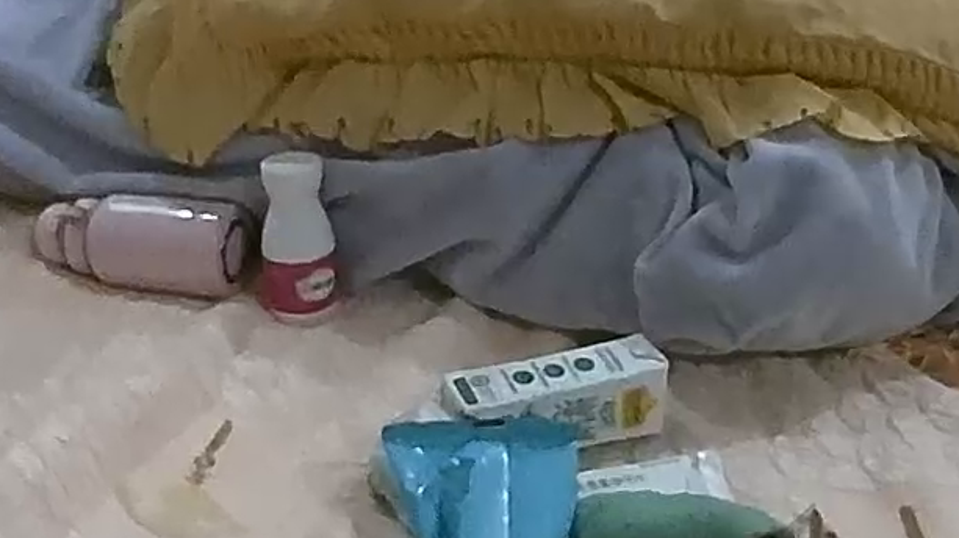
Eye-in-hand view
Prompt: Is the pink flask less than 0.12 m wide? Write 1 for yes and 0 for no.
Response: 1

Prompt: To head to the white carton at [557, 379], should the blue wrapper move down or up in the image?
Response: Up.

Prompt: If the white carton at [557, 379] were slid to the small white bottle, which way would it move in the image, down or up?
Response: Up.

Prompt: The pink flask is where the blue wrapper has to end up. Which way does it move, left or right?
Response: Left.

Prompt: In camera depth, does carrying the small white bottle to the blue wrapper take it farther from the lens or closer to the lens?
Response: Closer.

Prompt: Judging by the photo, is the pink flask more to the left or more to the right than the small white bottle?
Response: Left.

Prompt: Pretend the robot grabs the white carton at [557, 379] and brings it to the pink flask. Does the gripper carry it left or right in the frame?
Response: Left.

